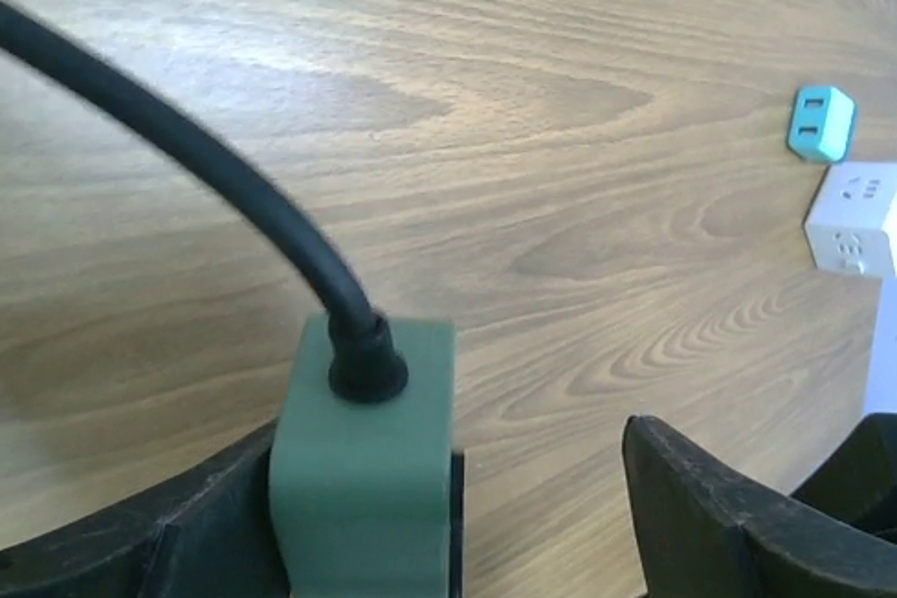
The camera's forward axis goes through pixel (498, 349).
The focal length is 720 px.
### State the position of the white cube adapter relative to the fingertips of the gripper as x, y, z values in mm, with the camera axes being x right, y down, z forward.
(258, -107, 342)

